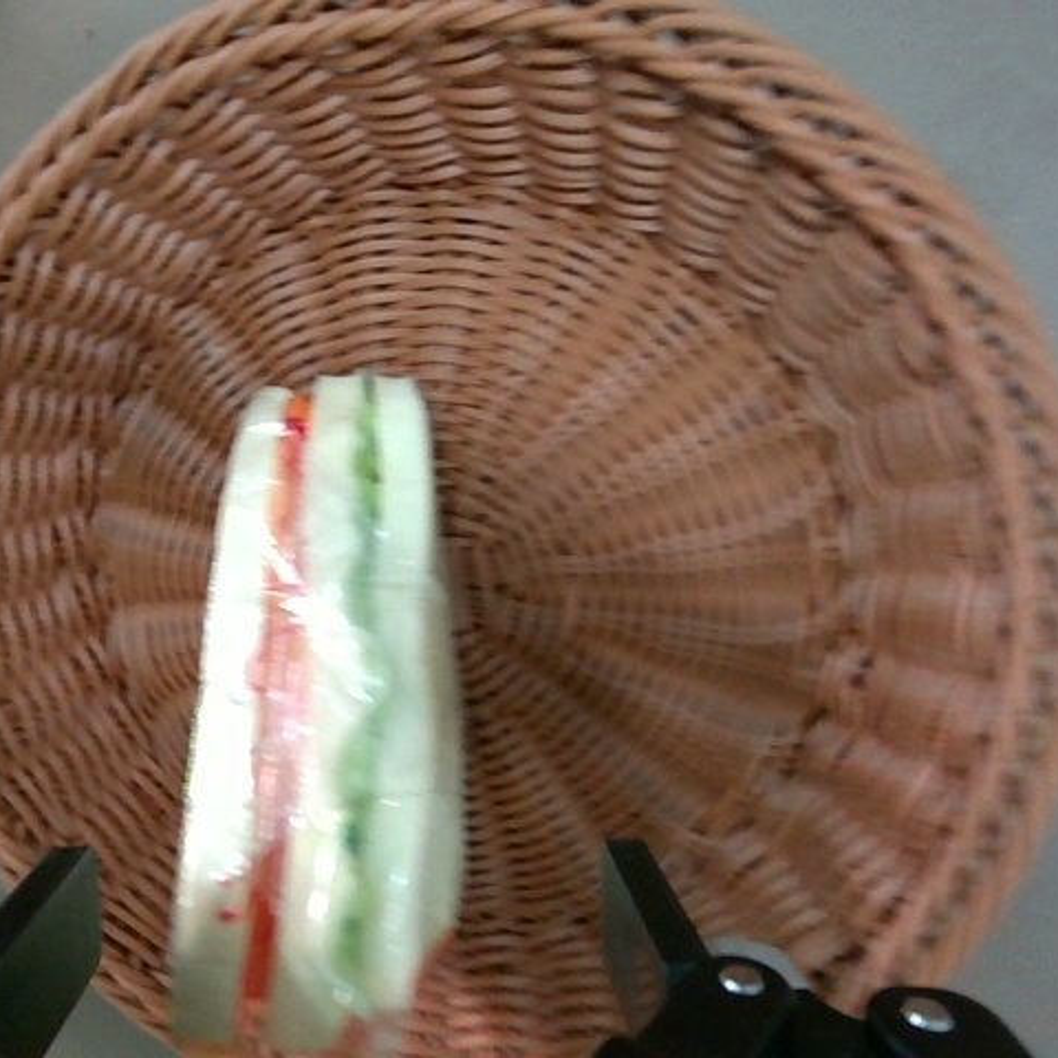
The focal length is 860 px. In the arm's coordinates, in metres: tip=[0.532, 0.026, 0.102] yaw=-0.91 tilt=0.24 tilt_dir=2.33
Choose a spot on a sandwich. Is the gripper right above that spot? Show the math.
Sandwich: pixel (325, 728)
Where the gripper would land: (344, 815)
Gap right in the picture ≈ -0.006 m
Gap up in the picture ≈ 0.014 m
Picture right, in the arm's axes = (cos(yaw), sin(yaw)) = (cos(-0.91), sin(-0.91)) = (0.614, -0.790)
Picture up, in the arm's axes = (-sin(yaw), cos(yaw)) = (0.790, 0.614)
Move = gap right × picture right + gap up × picture up = -0.006 × (0.614, -0.790) + 0.014 × (0.790, 0.614) = (0.007, 0.013) m
Goal = tip + move = (0.532, 0.026) + (0.007, 0.013) = (0.539, 0.039) m
Distance to move = √(0.007² + 0.013²) = 0.015 m
Lined up (within 0.02 m)? 0.015 < 0.02, so yes
